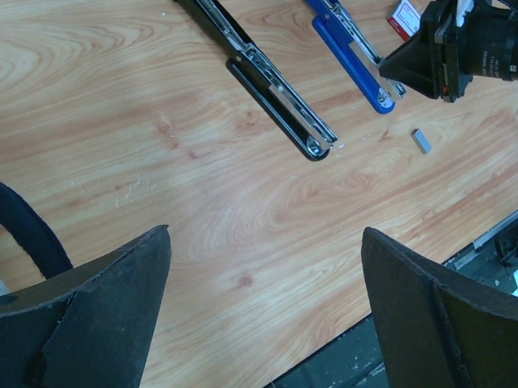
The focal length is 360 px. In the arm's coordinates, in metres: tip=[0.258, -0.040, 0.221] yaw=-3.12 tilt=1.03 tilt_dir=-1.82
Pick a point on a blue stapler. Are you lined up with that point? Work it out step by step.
Blue stapler: at (353, 51)
Going straight down, the gripper lands at: (170, 225)
Offset right in the image ~ 0.212 m
Offset up in the image ~ 0.216 m
Image right, in the arm's axes = (cos(yaw), sin(yaw)) = (cos(-3.12), sin(-3.12)) = (-1.000, -0.022)
Image up, in the arm's axes = (-sin(yaw), cos(yaw)) = (0.022, -1.000)
Move = offset right * image right + offset up * image up = 0.212 * (-1.000, -0.022) + 0.216 * (0.022, -1.000) = (-0.207, -0.221) m
New position = tip + move = (0.258, -0.040) + (-0.207, -0.221) = (0.051, -0.261) m
Length of the move = sqrt((-0.207)**2 + (-0.221)**2) = 0.303 m
Lined up (within 0.02 m)? 0.303 >= 0.02, so no
